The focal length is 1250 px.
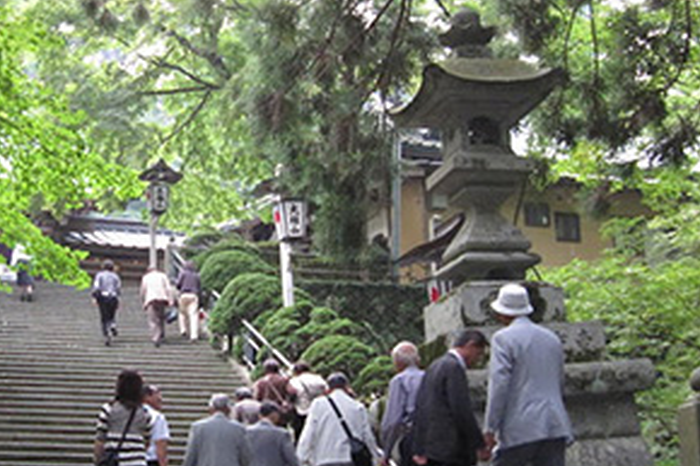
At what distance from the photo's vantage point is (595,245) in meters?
35.4

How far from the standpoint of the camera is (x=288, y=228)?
21324mm

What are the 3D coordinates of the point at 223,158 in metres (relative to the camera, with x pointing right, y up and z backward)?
(-3.07, 1.82, -30.27)

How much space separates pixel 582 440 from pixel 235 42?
20041 mm

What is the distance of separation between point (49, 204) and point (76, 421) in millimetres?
3418

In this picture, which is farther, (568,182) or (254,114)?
(568,182)

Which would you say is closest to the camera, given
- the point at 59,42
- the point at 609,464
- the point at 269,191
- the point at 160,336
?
the point at 609,464

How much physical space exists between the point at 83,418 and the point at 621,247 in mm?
7730

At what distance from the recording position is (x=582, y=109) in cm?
1147

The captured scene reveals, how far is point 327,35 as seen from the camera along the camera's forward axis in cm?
1115

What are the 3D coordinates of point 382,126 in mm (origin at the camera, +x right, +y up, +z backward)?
(278, 945, -11301)

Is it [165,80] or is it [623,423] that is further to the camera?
[165,80]

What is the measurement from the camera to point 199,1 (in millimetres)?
10896

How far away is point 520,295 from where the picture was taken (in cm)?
787

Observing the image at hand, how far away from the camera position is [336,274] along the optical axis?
31.3m

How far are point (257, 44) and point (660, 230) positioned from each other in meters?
9.20

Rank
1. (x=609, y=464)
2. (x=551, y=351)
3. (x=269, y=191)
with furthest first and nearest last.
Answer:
(x=269, y=191) → (x=609, y=464) → (x=551, y=351)

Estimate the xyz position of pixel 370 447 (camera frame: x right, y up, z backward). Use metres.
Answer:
(0.15, -1.61, -9.48)

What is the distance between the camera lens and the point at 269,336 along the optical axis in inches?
781

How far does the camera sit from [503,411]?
7.53m

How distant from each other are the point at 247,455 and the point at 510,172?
3016 millimetres

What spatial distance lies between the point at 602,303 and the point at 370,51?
5242mm

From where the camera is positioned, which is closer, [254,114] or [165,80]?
[254,114]
